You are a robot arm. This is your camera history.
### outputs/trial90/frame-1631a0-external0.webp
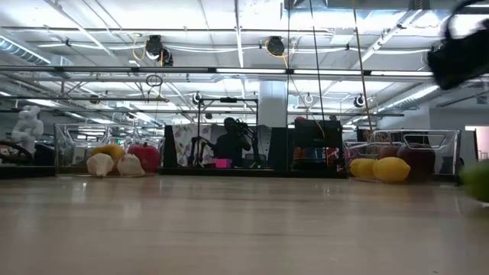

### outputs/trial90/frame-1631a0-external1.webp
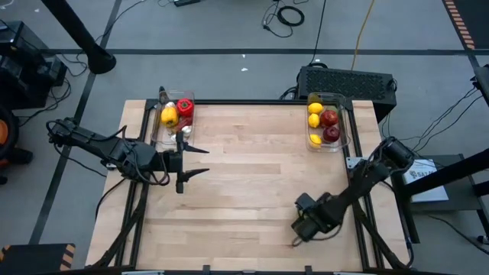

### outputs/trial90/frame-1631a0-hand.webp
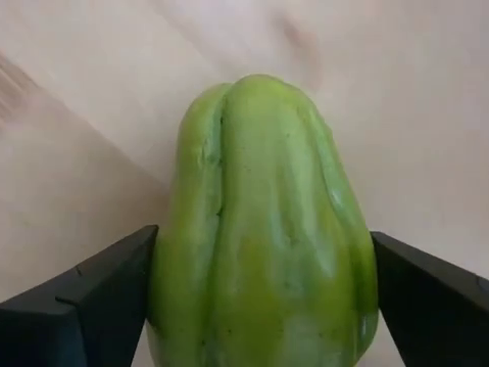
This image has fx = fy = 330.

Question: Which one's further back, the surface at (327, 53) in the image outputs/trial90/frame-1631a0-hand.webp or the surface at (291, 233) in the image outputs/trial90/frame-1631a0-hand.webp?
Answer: It's the surface at (327, 53) in the image outputs/trial90/frame-1631a0-hand.webp.

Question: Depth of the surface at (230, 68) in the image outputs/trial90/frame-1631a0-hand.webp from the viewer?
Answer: Depth: 12.0 cm.

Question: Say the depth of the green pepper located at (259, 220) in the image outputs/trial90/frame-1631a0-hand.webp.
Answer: Around 8.1 cm.

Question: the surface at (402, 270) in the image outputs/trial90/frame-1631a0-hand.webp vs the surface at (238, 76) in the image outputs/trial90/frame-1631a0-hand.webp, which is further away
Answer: The surface at (238, 76) in the image outputs/trial90/frame-1631a0-hand.webp is the farther one.

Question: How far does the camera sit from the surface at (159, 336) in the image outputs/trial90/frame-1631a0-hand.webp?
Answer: 8.6 cm from the camera.

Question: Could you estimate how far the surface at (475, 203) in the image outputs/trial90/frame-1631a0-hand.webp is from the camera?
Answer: About 13.7 cm from the camera.

